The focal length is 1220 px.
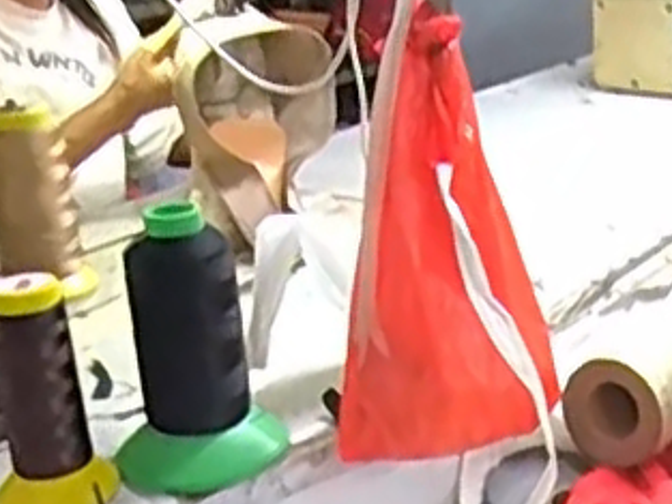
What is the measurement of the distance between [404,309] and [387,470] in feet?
0.439

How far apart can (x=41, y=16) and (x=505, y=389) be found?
0.882 m

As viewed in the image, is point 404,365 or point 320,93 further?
point 320,93

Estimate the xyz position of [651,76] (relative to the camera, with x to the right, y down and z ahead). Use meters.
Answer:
(0.402, -0.225, 1.533)

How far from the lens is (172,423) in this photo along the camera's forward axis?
634 mm

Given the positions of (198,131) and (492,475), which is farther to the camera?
(198,131)

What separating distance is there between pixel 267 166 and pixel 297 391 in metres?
0.364

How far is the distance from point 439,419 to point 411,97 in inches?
6.23

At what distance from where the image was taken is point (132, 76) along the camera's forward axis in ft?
3.651

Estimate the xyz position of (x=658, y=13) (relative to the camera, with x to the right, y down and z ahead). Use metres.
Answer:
(0.396, -0.293, 1.477)

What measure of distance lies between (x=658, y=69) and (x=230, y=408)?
3.430 ft

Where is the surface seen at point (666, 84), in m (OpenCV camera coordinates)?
(0.422, -0.214, 1.535)

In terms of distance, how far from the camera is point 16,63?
126.8 cm

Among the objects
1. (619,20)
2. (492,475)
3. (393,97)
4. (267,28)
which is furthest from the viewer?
(619,20)

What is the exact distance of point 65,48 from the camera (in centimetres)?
139.3

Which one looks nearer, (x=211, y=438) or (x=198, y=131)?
(x=211, y=438)

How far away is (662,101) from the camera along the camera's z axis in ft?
5.021

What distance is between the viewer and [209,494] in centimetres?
61.7

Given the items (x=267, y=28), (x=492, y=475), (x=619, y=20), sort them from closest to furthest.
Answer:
(x=492, y=475), (x=267, y=28), (x=619, y=20)

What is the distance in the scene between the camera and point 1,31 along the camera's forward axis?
1300mm

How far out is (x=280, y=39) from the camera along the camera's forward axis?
3.286 ft

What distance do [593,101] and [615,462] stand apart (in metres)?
0.920

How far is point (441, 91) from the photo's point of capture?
58.4cm
